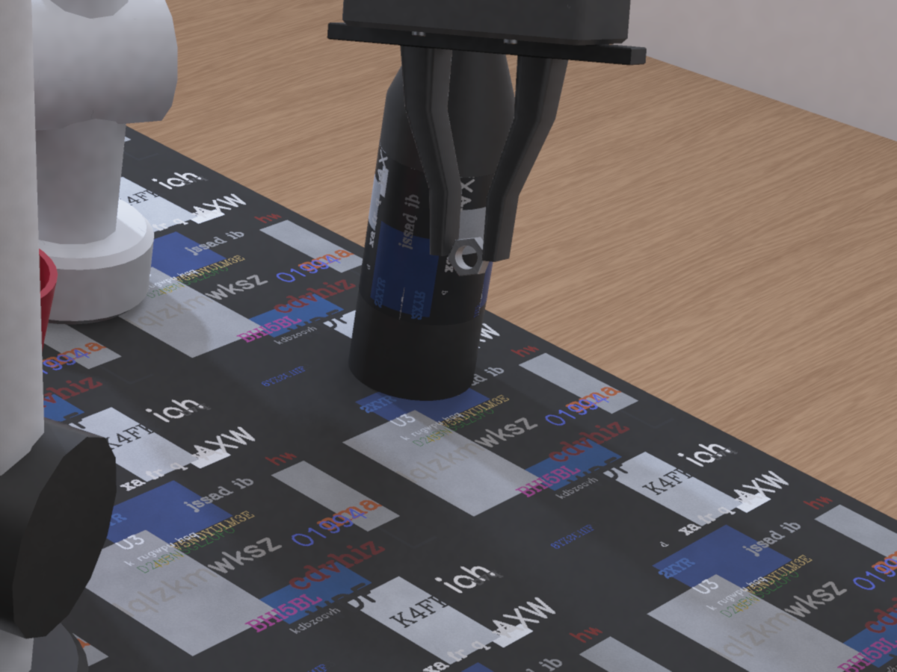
the nut seen at (457, 257) depth (from camera): 102 cm
the point at (618, 373) camera depth: 339 cm
distance camera to the point at (475, 608): 118 cm
farther target (the point at (568, 509), the point at (658, 316)): the point at (658, 316)
the point at (476, 104) camera distance: 127 cm
more remote of the point at (34, 387) and the point at (400, 317): the point at (400, 317)
real distance the nut seen at (457, 257) to the point at (475, 608): 21 cm
